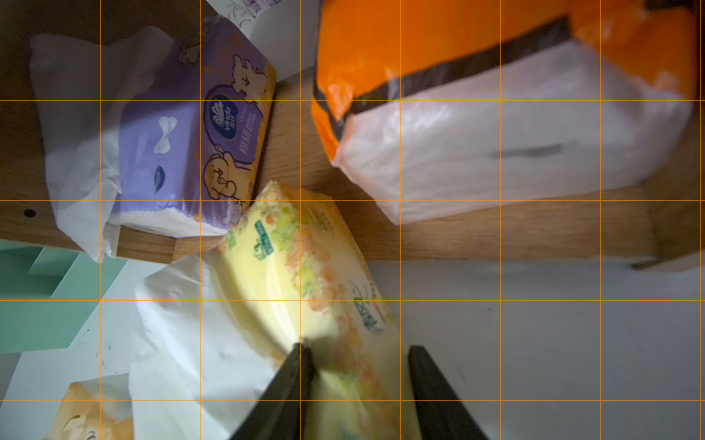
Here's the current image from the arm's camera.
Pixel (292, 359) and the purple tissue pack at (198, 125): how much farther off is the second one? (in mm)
The front-to-back separation from pixel (292, 359) back to the purple tissue pack at (198, 125) is 60 mm.

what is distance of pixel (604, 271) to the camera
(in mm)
Measured from the camera, pixel (604, 271) is 98 mm away.

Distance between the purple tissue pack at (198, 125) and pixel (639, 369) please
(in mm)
As the crow flies, the purple tissue pack at (198, 125) to pixel (639, 369) is 220 mm.

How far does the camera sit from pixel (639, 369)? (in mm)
Relative to the camera, pixel (639, 369) sits at a depth of 87 mm.

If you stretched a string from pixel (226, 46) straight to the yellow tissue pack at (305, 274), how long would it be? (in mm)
The straight-line distance between pixel (226, 46) and the yellow tissue pack at (305, 274) is 157 mm.

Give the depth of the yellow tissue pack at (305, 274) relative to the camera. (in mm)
The depth of the yellow tissue pack at (305, 274) is 87 mm.

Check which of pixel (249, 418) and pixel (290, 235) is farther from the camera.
Comparing pixel (249, 418) with pixel (290, 235), the object at greater depth is pixel (290, 235).

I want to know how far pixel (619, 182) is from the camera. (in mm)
Pixel (619, 182) has a depth from the camera of 79 mm.

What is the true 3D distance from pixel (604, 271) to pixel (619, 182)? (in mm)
Pixel (619, 182) lies at a distance from pixel (604, 271) of about 38 mm.

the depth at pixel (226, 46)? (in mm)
The depth of pixel (226, 46) is 160 mm.

